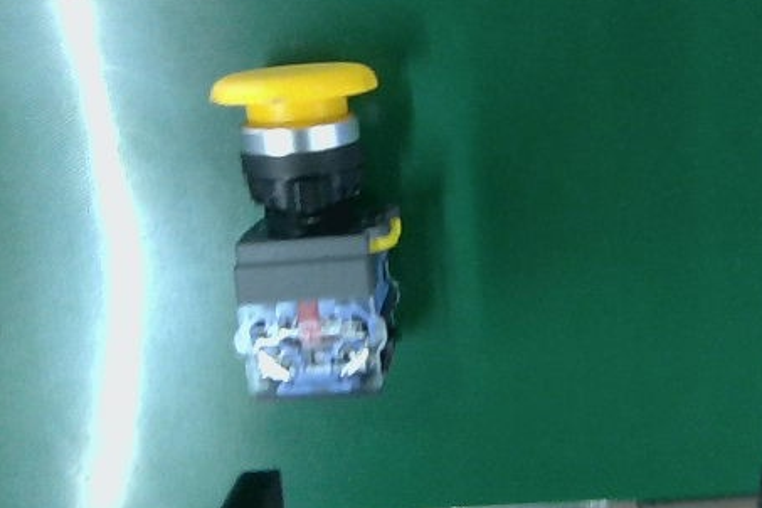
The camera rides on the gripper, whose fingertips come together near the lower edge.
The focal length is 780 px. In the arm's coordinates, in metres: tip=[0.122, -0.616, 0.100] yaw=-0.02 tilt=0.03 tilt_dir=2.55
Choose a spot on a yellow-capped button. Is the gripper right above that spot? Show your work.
Yellow-capped button: pixel (293, 95)
Going straight down, the gripper lands at: (507, 392)
Gap right in the image ≈ -0.050 m
Gap up in the image ≈ 0.082 m
Image right, in the arm's axes = (cos(yaw), sin(yaw)) = (cos(-0.02), sin(-0.02)) = (1.000, -0.020)
Image up, in the arm's axes = (-sin(yaw), cos(yaw)) = (0.020, 1.000)
Move = gap right × image right + gap up × image up = -0.050 × (1.000, -0.020) + 0.082 × (0.020, 1.000) = (-0.048, 0.083) m
New position = tip + move = (0.122, -0.616) + (-0.048, 0.083) = (0.074, -0.533) m
Distance to move = √((-0.048)² + 0.083²) = 0.096 m
Lined up (within 0.02 m)? 0.096 ≥ 0.02, so no
